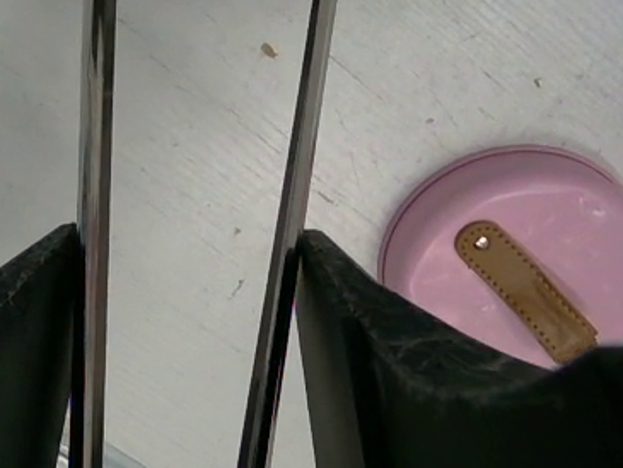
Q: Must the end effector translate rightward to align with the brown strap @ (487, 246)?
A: Yes
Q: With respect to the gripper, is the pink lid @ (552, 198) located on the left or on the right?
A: Right
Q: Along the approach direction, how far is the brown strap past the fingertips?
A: Approximately 6.1 cm
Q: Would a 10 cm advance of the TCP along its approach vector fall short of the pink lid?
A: No
